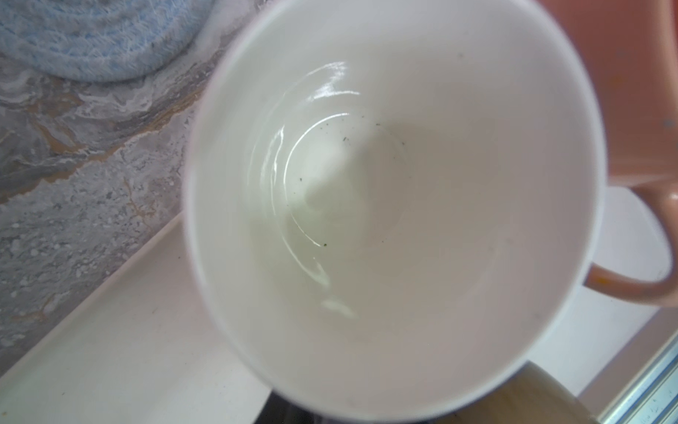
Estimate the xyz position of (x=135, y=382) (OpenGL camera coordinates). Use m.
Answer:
(-0.105, -0.082, -0.132)

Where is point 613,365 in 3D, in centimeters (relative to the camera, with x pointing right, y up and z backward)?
(19.9, -10.4, -18.1)

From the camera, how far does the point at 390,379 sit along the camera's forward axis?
68 mm

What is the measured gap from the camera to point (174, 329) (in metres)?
0.13

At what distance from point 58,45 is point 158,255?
9.4 cm

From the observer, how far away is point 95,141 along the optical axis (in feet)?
0.39

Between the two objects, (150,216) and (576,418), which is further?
(150,216)

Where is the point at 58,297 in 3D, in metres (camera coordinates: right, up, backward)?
(-0.137, -0.039, -0.124)

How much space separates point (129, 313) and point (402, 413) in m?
0.14

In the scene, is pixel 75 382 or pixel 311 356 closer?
pixel 311 356

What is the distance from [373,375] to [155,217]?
123 millimetres

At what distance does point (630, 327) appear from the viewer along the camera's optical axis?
0.18 metres

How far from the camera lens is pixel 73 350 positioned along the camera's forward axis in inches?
4.90

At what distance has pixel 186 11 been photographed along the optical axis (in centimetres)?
11.1

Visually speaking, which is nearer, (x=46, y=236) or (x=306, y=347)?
(x=306, y=347)

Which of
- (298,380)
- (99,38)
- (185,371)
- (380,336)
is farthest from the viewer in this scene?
(185,371)

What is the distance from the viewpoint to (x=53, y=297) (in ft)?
0.41

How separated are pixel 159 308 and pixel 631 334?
313 millimetres

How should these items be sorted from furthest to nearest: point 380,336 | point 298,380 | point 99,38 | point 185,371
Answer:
point 185,371 → point 99,38 → point 380,336 → point 298,380

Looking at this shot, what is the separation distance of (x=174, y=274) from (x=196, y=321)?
0.03 metres

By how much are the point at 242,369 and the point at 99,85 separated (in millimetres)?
150

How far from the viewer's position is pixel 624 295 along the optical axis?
0.267 feet

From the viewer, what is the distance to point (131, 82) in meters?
0.12
